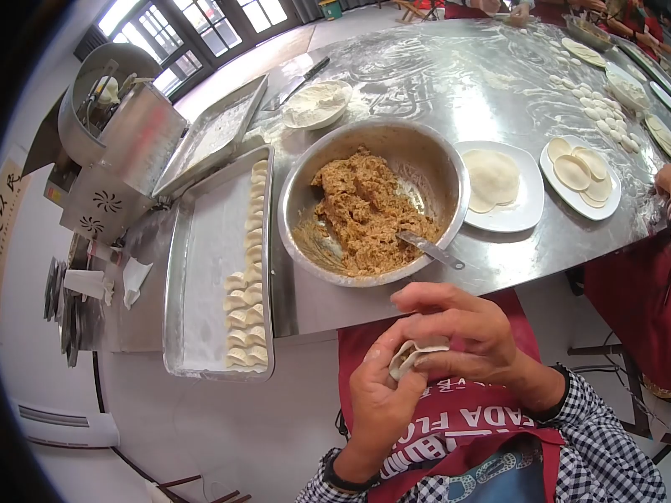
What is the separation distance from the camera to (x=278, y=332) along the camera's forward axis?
445mm

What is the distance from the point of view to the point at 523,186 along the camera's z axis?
0.333 metres

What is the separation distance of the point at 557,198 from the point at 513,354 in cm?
32.2

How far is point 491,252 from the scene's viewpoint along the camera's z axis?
0.336 m

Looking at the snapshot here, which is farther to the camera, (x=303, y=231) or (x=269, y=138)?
(x=269, y=138)

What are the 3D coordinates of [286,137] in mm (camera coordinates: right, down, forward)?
(-126, -275, 575)

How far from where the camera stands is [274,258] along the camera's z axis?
47.5cm

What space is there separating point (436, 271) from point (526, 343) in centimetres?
21.0

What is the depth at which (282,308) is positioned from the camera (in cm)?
46.1

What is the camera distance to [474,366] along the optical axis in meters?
0.168

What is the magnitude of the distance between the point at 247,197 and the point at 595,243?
2.291 ft

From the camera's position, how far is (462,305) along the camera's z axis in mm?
183

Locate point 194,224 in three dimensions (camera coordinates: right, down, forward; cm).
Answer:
(-38.0, -7.3, 60.9)

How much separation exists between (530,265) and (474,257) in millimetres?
95

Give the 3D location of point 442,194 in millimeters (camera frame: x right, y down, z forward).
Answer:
(164, -90, 369)

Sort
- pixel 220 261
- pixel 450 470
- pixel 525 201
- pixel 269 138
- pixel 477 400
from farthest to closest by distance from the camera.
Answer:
pixel 269 138 > pixel 220 261 > pixel 525 201 > pixel 477 400 > pixel 450 470

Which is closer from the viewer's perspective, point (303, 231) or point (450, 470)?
point (450, 470)

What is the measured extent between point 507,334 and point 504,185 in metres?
0.285

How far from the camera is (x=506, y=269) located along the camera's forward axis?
0.322 meters

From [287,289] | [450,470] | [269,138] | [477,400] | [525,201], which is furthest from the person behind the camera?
[269,138]

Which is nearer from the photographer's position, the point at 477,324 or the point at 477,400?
the point at 477,324

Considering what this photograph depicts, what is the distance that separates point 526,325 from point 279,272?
46.5cm

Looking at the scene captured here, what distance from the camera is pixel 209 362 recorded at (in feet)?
1.512
